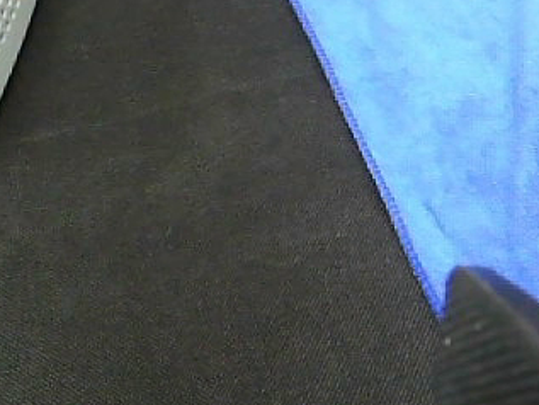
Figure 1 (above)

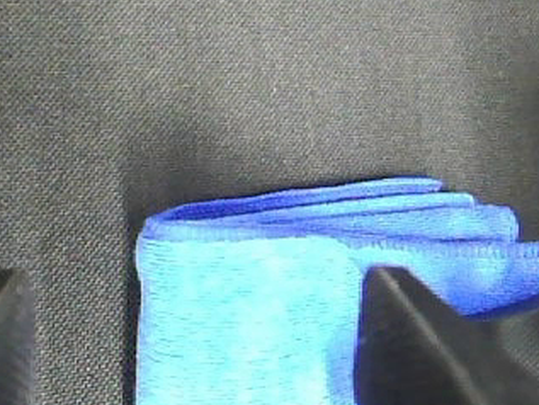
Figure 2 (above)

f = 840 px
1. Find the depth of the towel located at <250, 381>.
11.5 in
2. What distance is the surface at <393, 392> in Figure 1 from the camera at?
15.0 in
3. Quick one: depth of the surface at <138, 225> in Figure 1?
16.7 in
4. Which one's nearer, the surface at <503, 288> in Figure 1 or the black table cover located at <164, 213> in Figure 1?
The surface at <503, 288> in Figure 1
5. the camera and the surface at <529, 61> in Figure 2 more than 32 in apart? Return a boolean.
False
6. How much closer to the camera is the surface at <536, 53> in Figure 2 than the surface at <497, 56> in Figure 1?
4.8 in
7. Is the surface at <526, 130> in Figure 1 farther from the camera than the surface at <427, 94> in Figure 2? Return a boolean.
True
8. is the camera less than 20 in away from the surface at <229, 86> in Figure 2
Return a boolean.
True
